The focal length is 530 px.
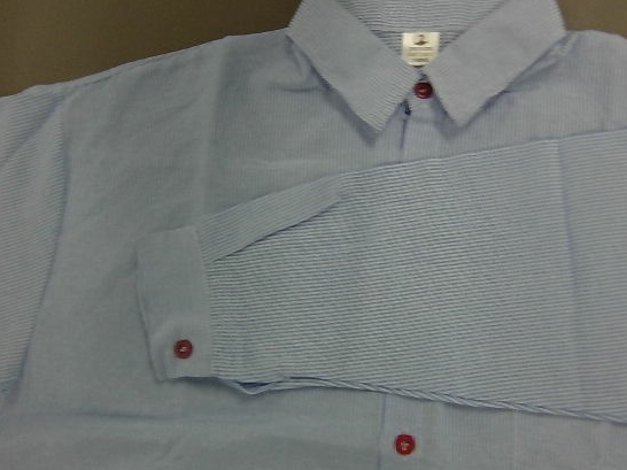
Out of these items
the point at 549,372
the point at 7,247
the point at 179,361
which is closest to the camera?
the point at 549,372

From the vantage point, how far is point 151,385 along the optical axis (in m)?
0.362

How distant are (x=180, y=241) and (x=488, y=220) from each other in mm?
213

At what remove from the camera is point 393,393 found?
1.125ft

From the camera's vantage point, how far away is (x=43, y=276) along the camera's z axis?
1.263 feet

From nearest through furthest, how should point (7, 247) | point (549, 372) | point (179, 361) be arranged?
1. point (549, 372)
2. point (179, 361)
3. point (7, 247)

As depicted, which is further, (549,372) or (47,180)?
(47,180)

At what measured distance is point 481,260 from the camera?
1.159ft

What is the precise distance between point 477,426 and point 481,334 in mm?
58

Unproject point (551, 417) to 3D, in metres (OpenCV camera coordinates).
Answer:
(0.150, 0.115, 0.330)

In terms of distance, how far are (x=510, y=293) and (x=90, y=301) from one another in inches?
11.40

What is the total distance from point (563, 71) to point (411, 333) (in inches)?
8.30

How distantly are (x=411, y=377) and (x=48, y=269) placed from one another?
26.7 centimetres

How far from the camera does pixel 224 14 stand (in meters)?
0.405

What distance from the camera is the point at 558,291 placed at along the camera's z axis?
0.344 metres

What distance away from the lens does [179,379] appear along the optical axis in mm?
362

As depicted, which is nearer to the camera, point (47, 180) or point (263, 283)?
point (263, 283)

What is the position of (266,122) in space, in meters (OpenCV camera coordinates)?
(-0.033, -0.081, 0.386)

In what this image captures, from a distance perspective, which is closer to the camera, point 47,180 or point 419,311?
point 419,311

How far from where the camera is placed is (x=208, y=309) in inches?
14.39

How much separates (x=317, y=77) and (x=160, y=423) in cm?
26.4

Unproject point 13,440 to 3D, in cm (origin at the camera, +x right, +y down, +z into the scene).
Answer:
(-20.6, 14.1, 36.3)

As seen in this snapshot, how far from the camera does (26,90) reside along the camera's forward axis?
407 millimetres
